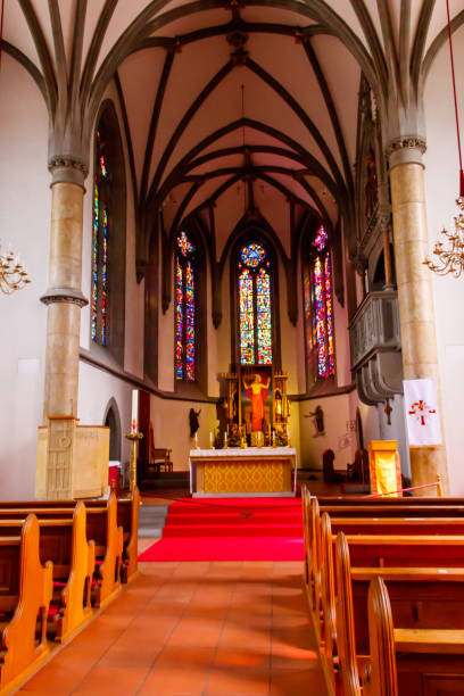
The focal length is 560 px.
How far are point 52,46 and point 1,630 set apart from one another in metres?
11.2

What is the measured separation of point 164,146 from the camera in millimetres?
17000

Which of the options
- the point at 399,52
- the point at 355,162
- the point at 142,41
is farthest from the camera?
the point at 355,162

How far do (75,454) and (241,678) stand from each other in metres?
6.54

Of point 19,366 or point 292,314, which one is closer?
point 19,366

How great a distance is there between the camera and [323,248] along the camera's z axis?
2180cm

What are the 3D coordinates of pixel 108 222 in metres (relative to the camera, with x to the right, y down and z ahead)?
(-3.47, -3.54, 15.63)

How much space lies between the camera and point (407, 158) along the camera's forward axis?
10.5m

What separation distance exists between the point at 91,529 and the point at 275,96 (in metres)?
14.5

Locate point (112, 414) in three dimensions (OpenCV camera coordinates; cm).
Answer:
(-317, 176, 1467)

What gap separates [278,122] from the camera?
1744cm

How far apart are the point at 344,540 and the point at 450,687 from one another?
0.90m

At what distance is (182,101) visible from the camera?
53.1ft

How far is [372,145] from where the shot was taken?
14.1 metres

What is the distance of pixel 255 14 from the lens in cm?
1411

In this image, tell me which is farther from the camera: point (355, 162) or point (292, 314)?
point (292, 314)

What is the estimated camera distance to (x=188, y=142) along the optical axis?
17.5 metres

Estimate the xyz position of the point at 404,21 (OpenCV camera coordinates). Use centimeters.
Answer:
(327, -621, 1054)

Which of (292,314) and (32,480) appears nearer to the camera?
(32,480)

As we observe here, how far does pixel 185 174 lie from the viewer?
1931cm

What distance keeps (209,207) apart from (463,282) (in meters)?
14.5

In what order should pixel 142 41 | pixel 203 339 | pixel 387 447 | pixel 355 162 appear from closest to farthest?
pixel 387 447
pixel 142 41
pixel 355 162
pixel 203 339

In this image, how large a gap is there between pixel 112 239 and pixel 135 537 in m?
10.8
